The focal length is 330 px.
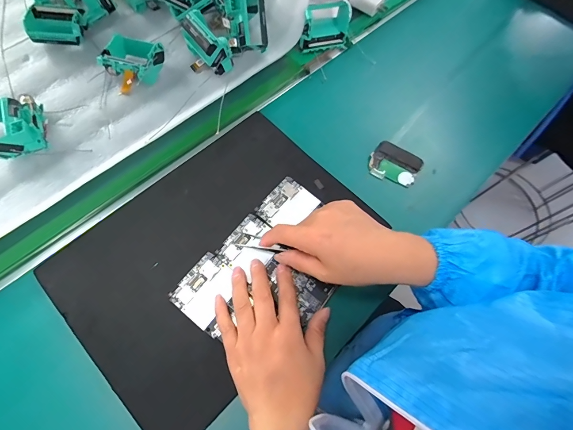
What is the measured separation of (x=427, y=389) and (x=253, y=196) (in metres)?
0.270

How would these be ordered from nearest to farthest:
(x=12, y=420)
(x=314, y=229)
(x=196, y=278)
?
(x=314, y=229), (x=196, y=278), (x=12, y=420)

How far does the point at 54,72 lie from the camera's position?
0.436m

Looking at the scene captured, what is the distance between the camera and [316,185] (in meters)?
0.427

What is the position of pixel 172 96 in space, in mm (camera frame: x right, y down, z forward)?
(-157, -161, 431)

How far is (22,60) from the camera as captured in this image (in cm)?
43.3

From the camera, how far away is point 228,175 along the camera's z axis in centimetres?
41.3

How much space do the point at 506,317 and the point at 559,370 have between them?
5.0 cm

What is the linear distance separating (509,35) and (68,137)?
2.817ft

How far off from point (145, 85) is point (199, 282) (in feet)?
0.947

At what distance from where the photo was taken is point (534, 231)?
1313mm

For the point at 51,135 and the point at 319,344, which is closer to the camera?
the point at 319,344

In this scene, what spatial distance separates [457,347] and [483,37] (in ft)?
2.488

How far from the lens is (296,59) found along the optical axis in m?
0.506

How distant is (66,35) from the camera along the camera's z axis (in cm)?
42.5

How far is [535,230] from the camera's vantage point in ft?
4.300

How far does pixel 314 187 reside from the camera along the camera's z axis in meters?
0.423

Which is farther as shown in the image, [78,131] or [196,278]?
[78,131]

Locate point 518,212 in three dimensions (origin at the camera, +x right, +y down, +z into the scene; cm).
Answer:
(97.6, -1.2, 147.6)

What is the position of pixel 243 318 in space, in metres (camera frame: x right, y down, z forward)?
(-0.044, 0.101, 0.316)

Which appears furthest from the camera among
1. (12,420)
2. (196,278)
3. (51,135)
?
(12,420)

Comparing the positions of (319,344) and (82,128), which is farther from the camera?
(82,128)

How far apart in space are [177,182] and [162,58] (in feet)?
0.625
